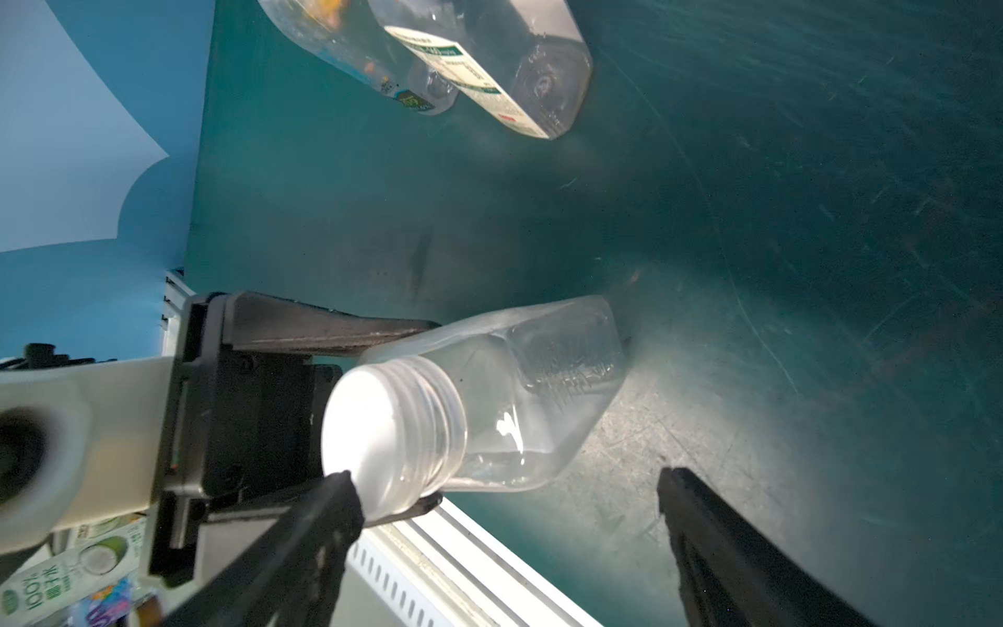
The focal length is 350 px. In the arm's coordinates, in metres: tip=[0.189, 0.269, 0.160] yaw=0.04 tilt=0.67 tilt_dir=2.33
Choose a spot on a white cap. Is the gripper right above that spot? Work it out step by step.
White cap: pixel (395, 423)
Going straight down, the gripper lands at: (524, 472)
Gap right in the picture ≈ -0.024 m
Gap up in the picture ≈ 0.018 m
Picture right, in the arm's axes = (cos(yaw), sin(yaw)) = (cos(0.04), sin(0.04)) = (0.999, 0.040)
Picture up, in the arm's axes = (-sin(yaw), cos(yaw)) = (-0.040, 0.999)
Move = gap right × picture right + gap up × picture up = -0.024 × (0.999, 0.040) + 0.018 × (-0.040, 0.999) = (-0.025, 0.017) m
New position = tip + move = (0.189, 0.269) + (-0.025, 0.017) = (0.164, 0.286) m
Length of the move = √((-0.025)² + 0.017²) = 0.030 m
Lined up (within 0.02 m)? 0.030 ≥ 0.02, so no
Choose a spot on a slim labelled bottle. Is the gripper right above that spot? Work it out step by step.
Slim labelled bottle: pixel (419, 399)
Going straight down, the gripper lands at: (524, 472)
Gap right in the picture ≈ -0.023 m
Gap up in the picture ≈ 0.023 m
Picture right, in the arm's axes = (cos(yaw), sin(yaw)) = (cos(0.04), sin(0.04)) = (0.999, 0.040)
Picture up, in the arm's axes = (-sin(yaw), cos(yaw)) = (-0.040, 0.999)
Move = gap right × picture right + gap up × picture up = -0.023 × (0.999, 0.040) + 0.023 × (-0.040, 0.999) = (-0.024, 0.022) m
New position = tip + move = (0.189, 0.269) + (-0.024, 0.022) = (0.165, 0.291) m
Length of the move = √((-0.024)² + 0.022²) = 0.033 m
Lined up (within 0.02 m)? 0.033 ≥ 0.02, so no
